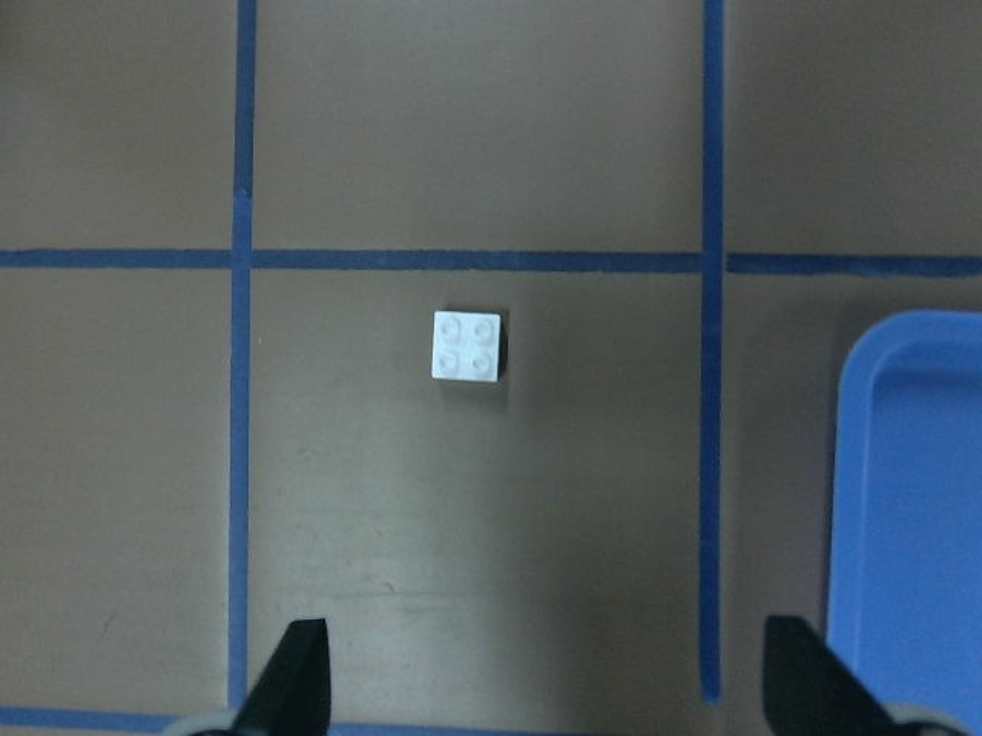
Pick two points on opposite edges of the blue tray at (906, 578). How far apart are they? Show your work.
Physical size ~ 19.3 cm
Opposite edges: (905, 313), (905, 701)
Apparent size = 701 - 313 = 388 px
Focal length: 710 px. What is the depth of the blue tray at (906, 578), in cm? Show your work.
Depth = focal length * physical size / apparent size = 710 * 19.3 / 388 = 35.3 cm
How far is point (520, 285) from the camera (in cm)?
36.3
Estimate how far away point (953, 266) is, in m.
0.350
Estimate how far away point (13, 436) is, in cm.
37.9
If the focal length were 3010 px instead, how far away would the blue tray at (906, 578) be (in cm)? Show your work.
Depth = focal length * physical size / apparent size = 3010 * 19.3 / 388 = 149.7 cm
